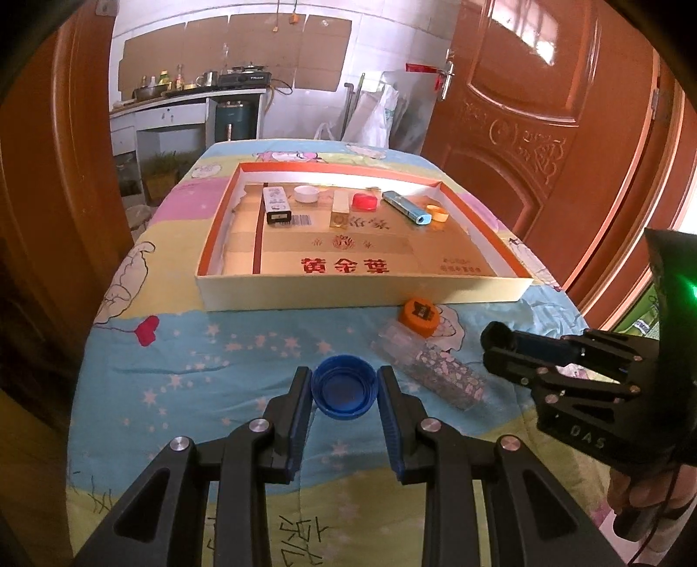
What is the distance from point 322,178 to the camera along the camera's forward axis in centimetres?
33.4

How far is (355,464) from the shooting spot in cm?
12.4

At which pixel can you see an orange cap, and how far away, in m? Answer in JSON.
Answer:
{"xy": [421, 316], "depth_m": 0.191}

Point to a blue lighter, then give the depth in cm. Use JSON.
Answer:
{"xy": [405, 207], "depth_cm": 30.7}

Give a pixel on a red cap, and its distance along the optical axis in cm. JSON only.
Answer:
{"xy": [364, 202], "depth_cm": 30.1}

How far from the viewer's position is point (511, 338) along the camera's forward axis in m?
0.173

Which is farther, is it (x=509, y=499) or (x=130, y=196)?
(x=130, y=196)

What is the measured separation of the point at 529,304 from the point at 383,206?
0.214 metres

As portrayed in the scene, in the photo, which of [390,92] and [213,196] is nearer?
[213,196]

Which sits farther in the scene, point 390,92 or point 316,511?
point 390,92

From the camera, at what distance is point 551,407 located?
9.0 centimetres

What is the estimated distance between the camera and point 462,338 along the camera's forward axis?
196mm

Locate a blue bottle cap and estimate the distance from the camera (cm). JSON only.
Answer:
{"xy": [344, 395], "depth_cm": 12.1}

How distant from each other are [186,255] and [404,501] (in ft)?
0.804

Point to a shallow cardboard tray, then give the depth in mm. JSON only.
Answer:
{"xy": [362, 291], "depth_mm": 188}

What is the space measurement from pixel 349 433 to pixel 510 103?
0.910 m

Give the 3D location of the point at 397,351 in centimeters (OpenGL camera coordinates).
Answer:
(3.2, -3.0, -16.6)

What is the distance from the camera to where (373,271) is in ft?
0.757

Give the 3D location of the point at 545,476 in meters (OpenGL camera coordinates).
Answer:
(0.055, -0.048, -0.047)

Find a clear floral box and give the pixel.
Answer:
(429, 369)

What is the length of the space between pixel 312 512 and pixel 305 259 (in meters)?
0.187

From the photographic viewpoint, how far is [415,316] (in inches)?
7.46

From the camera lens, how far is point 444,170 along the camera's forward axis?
89.1cm
